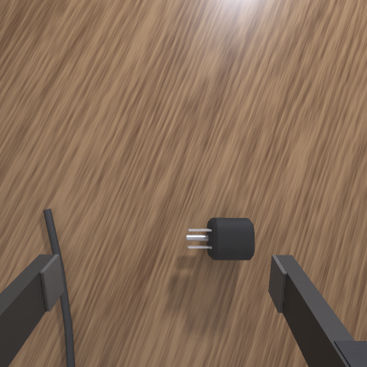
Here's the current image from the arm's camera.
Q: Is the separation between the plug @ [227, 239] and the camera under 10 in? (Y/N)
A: Y.
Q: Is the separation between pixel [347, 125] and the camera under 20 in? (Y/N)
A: Y.
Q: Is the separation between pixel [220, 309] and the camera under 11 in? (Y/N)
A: Y.
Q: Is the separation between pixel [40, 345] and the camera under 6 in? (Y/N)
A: N.
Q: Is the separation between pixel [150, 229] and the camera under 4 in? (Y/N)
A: N.
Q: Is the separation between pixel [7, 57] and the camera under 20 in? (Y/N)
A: Y.
